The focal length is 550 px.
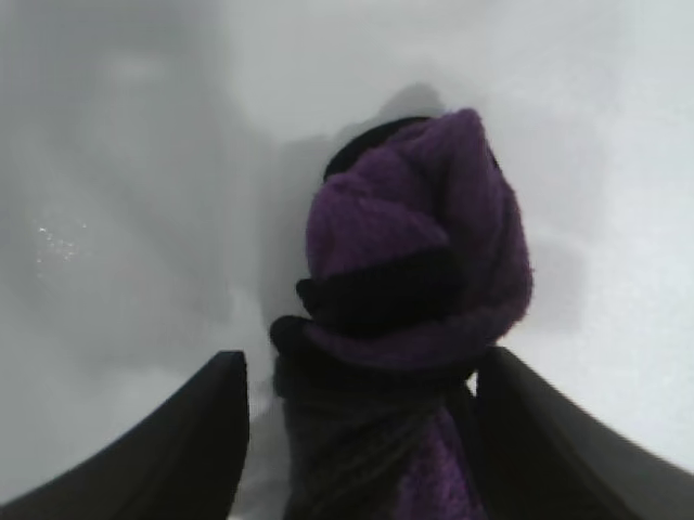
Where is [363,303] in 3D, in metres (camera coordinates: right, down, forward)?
(0.003, 0.011, 0.112)

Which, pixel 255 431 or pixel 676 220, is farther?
pixel 255 431

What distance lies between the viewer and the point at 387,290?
0.110 metres

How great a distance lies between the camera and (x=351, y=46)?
0.446 feet

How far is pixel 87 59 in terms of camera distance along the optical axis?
0.143 metres

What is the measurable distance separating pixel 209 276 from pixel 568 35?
0.108 m

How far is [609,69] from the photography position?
0.431ft

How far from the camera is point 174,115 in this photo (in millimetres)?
144

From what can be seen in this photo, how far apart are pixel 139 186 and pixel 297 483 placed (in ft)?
0.281

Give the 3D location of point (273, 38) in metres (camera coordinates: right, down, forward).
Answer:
(-0.019, -0.051, 0.137)

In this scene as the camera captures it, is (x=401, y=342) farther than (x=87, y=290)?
No

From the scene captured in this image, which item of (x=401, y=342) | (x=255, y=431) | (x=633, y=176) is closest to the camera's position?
(x=401, y=342)

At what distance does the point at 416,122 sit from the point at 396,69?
0.017 metres

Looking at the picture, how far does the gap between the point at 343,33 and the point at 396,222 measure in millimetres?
55

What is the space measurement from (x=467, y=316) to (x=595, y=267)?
1.92 inches

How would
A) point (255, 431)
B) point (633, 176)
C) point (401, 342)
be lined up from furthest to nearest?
point (255, 431)
point (633, 176)
point (401, 342)

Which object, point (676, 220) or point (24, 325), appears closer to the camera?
point (676, 220)

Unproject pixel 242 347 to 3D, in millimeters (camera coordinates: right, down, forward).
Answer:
(-30, 28, 156)

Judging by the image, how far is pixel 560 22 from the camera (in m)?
0.130

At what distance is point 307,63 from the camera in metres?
0.138

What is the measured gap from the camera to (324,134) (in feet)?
0.462

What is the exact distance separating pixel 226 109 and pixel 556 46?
0.082m

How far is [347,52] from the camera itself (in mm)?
136
